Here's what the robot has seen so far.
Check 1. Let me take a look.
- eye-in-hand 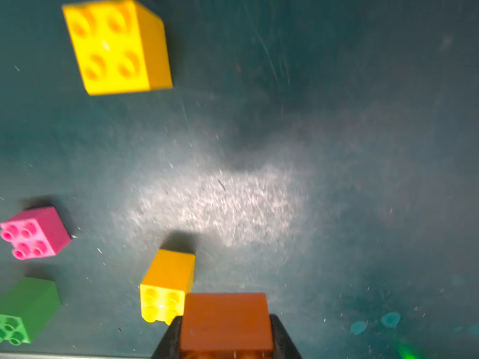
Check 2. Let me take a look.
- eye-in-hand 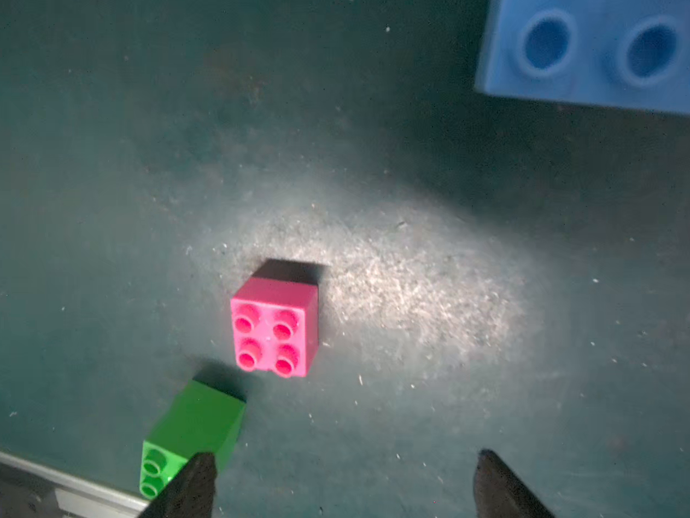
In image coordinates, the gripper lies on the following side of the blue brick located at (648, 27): left.
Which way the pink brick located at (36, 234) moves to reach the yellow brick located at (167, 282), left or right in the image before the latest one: right.
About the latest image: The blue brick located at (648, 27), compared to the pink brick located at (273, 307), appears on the right side in the image.
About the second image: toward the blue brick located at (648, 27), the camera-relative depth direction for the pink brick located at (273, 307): closer
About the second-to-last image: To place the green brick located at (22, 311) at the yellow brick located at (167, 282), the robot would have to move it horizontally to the right in the image.
